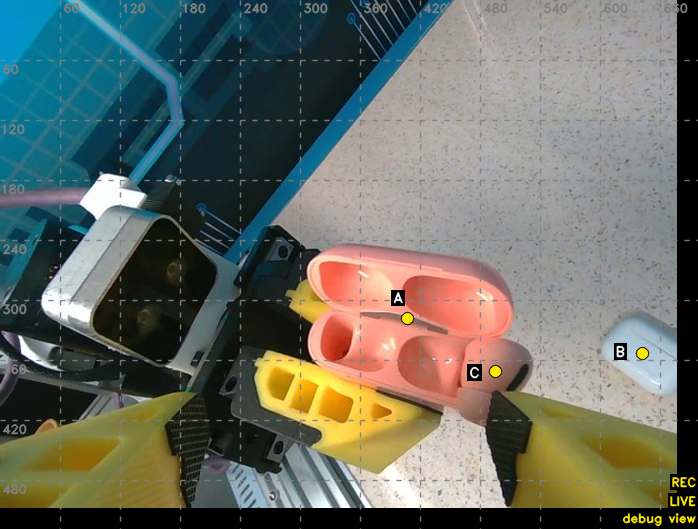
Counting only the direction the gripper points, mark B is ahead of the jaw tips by 19cm.
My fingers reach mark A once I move 2cm to the right, 0cm up and 3cm forward.
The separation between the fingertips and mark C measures 4cm.
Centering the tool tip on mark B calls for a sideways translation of 24cm to the right.
